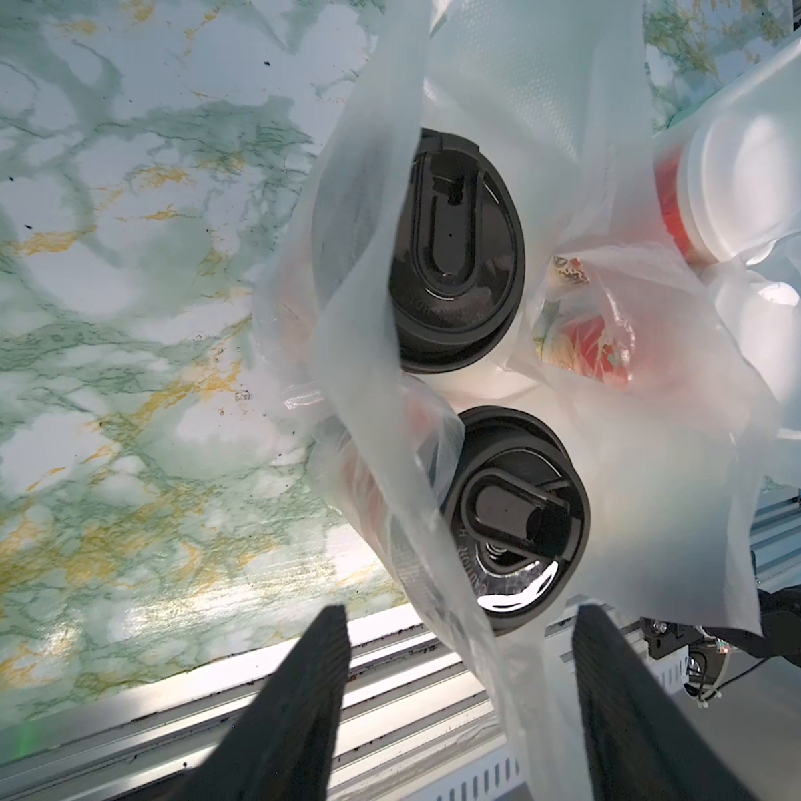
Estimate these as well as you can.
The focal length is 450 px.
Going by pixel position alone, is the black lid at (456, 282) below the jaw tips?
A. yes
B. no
B.
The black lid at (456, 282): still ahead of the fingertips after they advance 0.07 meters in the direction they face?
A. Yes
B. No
A.
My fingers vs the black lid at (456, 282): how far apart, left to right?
0.002 meters to the right.
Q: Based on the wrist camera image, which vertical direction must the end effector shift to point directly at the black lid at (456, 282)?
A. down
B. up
B.
